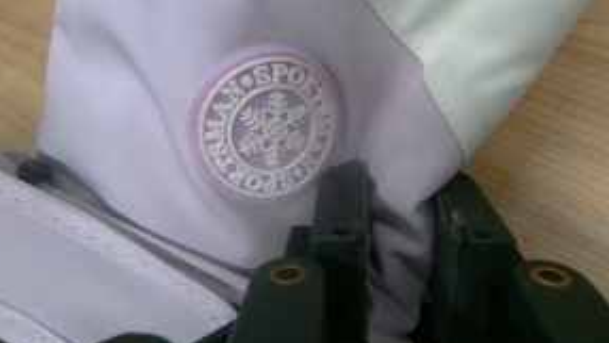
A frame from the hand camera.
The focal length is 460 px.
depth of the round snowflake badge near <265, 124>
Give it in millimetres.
86 millimetres

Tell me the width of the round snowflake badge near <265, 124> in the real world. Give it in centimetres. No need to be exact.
3 centimetres

